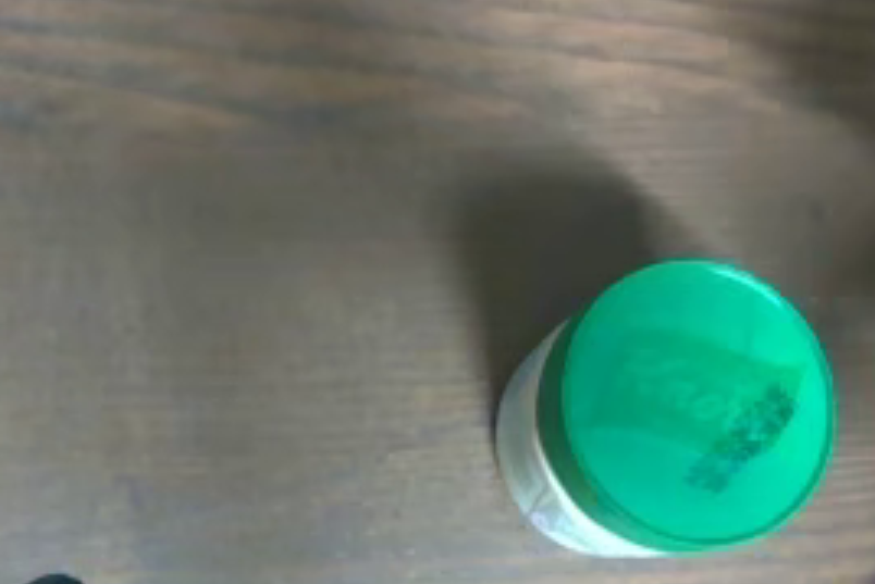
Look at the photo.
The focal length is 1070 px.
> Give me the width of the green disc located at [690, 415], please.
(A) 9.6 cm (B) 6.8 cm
(B)
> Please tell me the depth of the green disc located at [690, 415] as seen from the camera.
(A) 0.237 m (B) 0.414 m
(A)
